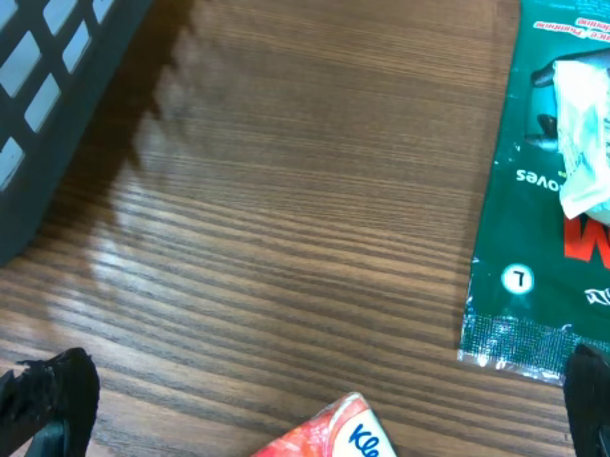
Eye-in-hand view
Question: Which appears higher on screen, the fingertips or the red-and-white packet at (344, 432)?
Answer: the fingertips

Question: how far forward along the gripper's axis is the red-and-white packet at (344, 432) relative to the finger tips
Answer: 4.8 cm

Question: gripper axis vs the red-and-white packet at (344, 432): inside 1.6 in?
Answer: no

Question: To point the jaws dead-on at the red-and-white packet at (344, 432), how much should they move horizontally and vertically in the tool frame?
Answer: right 0.2 cm, down 8.2 cm

